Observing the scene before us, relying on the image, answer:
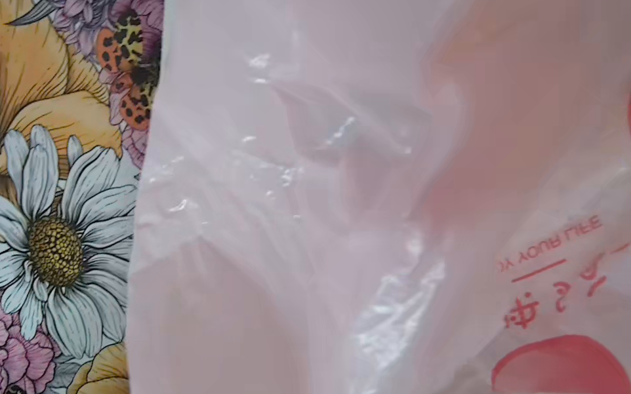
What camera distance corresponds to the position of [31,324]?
576mm

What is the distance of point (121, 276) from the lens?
67.4 cm

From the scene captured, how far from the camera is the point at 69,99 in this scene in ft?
1.984

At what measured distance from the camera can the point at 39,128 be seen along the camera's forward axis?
1.895ft

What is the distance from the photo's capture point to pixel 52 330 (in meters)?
0.598

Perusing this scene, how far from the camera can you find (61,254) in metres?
0.604

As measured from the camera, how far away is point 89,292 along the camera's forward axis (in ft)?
2.090

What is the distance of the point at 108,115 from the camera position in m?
0.646

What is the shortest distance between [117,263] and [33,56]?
0.989 feet

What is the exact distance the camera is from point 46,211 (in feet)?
1.927

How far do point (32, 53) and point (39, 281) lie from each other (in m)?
0.299

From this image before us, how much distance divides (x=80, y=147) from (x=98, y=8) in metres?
0.181

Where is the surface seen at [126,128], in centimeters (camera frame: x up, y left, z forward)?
(10.1, 29.4, 66.6)

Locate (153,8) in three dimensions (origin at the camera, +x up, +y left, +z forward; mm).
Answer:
(262, 249, 687)

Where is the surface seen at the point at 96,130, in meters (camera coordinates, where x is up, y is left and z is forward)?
(0.095, 0.329, 0.634)
